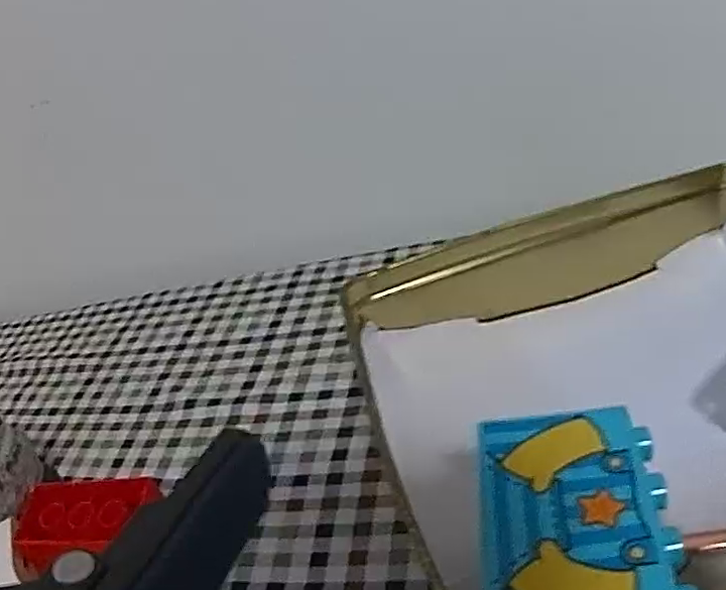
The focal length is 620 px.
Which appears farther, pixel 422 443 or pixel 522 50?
pixel 522 50

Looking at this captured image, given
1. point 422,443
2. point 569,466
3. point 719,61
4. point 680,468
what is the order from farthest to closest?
1. point 719,61
2. point 422,443
3. point 680,468
4. point 569,466

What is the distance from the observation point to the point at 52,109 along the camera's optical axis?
35.2 centimetres

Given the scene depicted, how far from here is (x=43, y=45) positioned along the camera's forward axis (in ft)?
1.078

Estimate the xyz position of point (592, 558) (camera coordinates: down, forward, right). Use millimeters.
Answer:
(55, 112, 44)

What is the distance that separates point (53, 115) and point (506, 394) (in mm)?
324

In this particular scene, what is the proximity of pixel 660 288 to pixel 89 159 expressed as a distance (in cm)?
34.5

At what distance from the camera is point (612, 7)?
0.935 feet

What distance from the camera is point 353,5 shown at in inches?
11.91

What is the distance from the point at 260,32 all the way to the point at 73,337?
0.238 metres

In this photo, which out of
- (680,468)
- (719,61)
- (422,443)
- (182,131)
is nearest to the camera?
(680,468)

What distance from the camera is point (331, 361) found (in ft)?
0.998

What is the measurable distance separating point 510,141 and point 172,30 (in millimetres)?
206

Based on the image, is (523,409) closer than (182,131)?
Yes

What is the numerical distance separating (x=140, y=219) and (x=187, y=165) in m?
0.054

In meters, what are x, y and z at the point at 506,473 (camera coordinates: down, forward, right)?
(0.042, 0.137, 0.032)

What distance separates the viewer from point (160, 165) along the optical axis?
0.367 metres

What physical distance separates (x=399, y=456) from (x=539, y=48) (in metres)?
0.225

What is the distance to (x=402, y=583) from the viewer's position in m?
0.188

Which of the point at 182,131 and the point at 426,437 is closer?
the point at 426,437

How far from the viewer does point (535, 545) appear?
0.119 m

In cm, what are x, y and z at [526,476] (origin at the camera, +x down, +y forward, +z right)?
(4.2, 13.4, 3.6)

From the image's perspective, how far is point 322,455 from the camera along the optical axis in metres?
0.250
